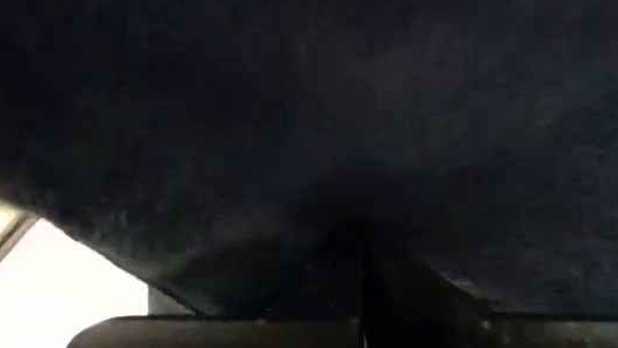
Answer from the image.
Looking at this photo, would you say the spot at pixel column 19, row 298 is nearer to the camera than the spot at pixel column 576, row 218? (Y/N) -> N
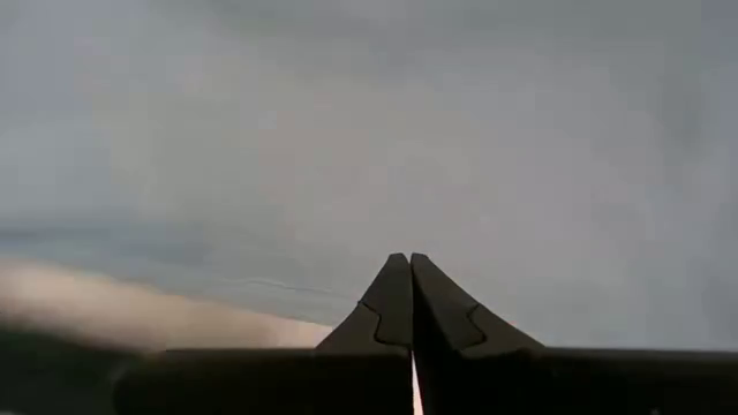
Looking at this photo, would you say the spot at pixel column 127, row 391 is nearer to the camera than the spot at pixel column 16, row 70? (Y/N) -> Y
